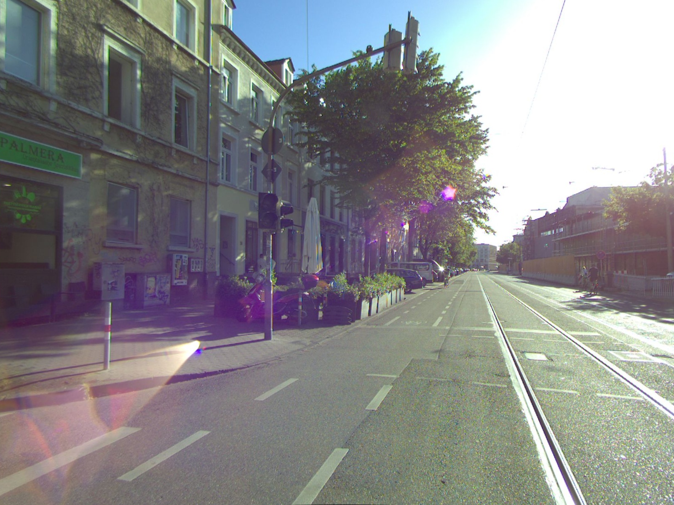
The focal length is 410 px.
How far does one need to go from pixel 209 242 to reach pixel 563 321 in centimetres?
1249

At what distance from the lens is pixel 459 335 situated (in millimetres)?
9437

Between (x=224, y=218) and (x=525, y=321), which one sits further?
(x=224, y=218)

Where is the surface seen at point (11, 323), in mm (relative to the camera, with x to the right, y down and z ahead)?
(-7130, 1501, 9193)

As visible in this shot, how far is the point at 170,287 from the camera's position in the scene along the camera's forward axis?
14.2 metres

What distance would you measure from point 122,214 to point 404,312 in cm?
953

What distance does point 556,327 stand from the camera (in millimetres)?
10727

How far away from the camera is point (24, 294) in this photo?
9.40m

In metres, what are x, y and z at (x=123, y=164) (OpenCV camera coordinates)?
(-6.30, -2.50, 12.36)

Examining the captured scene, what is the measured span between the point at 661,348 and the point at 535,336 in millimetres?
2247

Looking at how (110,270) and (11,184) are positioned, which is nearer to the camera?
(11,184)

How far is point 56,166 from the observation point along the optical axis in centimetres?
1010

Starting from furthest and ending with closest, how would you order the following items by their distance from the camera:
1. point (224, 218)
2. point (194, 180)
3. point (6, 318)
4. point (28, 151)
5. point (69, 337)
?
1. point (224, 218)
2. point (194, 180)
3. point (28, 151)
4. point (6, 318)
5. point (69, 337)

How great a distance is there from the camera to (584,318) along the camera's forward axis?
12.1 m

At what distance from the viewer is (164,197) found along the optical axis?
13.9m

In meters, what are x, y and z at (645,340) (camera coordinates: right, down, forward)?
(6.59, 1.80, 8.72)

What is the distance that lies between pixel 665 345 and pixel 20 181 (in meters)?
14.2

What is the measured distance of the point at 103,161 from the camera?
1167cm

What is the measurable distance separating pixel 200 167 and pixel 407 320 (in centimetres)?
944

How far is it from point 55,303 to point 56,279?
959 millimetres

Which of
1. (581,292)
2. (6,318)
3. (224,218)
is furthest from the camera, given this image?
(581,292)

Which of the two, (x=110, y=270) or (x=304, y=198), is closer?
(x=110, y=270)

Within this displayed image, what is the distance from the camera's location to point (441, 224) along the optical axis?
46.6 meters
